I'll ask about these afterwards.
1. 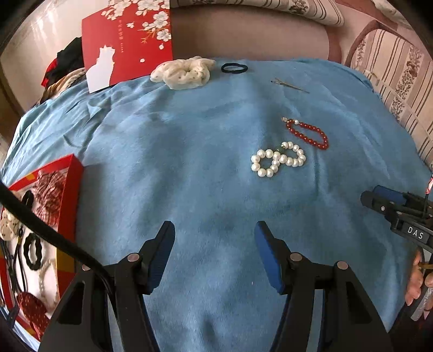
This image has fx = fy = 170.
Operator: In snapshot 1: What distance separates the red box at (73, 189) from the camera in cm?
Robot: 15.0 cm
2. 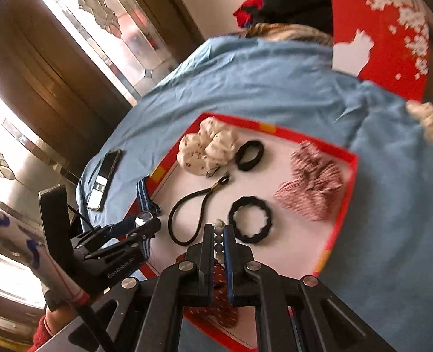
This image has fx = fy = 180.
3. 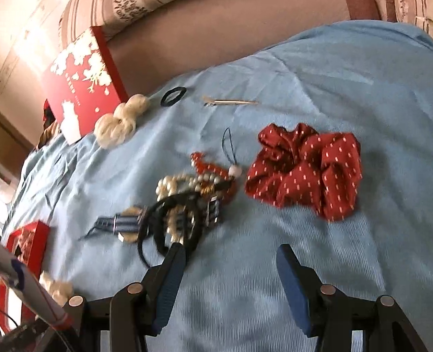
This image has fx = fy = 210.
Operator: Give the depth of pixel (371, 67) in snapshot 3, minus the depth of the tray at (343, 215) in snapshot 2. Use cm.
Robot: 5.2 cm
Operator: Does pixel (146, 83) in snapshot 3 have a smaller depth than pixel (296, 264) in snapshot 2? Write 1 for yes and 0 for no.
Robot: 0
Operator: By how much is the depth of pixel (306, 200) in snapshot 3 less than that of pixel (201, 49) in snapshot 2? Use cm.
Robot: 39.4 cm
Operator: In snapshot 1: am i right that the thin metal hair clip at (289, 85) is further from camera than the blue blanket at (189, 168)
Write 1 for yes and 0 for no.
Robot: 1
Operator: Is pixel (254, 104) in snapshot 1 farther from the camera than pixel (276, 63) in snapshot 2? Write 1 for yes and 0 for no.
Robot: 0
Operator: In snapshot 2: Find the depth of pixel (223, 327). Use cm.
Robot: 15.2 cm
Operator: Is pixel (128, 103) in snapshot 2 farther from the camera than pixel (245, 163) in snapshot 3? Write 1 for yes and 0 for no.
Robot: 1
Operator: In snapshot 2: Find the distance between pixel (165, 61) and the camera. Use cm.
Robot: 83.3 cm
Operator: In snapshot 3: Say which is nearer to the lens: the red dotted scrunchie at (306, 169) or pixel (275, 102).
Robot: the red dotted scrunchie at (306, 169)
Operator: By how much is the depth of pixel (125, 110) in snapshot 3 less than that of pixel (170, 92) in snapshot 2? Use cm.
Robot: 15.3 cm
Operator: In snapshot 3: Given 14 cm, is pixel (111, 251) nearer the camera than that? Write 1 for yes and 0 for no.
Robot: 0
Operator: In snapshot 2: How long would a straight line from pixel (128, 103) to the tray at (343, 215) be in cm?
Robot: 95.4 cm
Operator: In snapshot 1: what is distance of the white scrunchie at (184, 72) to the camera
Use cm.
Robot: 25.5 cm
